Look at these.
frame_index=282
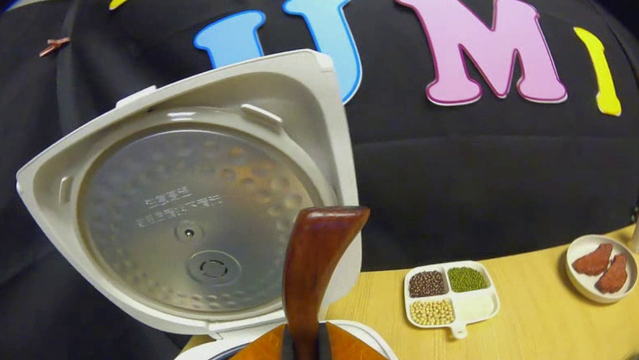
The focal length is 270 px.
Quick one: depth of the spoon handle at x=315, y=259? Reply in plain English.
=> It's 3.8 inches away.
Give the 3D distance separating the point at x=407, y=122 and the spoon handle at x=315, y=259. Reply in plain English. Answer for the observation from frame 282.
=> Just about 16.6 inches.
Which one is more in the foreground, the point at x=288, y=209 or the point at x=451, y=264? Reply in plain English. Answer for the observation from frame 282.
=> Should be the point at x=288, y=209.
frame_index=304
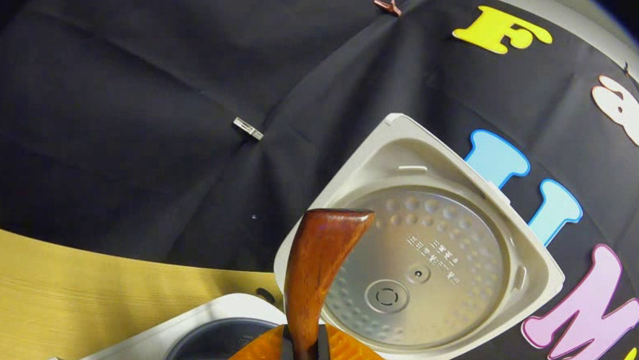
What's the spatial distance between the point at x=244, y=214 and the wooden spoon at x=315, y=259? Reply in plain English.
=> Around 26.3 inches.
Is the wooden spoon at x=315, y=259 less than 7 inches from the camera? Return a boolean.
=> True
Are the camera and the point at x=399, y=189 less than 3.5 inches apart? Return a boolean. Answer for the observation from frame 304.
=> False
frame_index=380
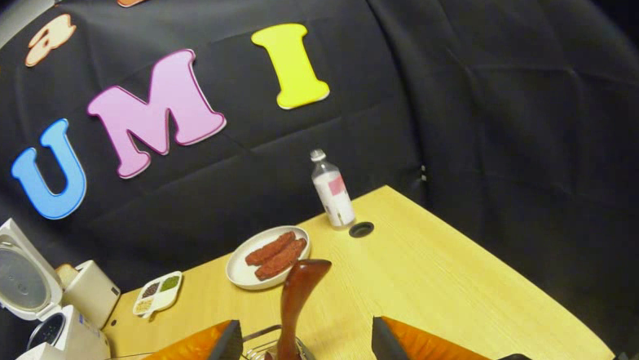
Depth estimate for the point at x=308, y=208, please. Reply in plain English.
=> The depth is 30.4 inches.
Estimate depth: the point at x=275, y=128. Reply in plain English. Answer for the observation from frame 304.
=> 28.7 inches.
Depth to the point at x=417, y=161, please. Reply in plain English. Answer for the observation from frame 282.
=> About 18.5 inches.
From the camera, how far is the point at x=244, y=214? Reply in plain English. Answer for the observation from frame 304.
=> 28.7 inches from the camera.
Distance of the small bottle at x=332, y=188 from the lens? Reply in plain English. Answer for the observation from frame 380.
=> It's about 20.0 inches away.
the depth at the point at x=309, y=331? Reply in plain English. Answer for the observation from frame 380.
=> 12.4 inches, roughly.
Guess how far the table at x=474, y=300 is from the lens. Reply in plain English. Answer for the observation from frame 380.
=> Depth: 10.3 inches.
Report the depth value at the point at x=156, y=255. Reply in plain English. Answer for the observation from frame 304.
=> About 31.4 inches.
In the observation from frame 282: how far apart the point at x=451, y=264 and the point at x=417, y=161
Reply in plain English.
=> Roughly 9.1 inches in a straight line.
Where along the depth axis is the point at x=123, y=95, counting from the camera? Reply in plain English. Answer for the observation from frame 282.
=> I'd estimate 17.4 inches.
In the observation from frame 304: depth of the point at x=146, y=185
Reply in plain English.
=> Roughly 30.9 inches from the viewpoint.
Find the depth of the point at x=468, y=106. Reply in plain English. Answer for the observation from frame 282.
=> Maybe 16.4 inches.
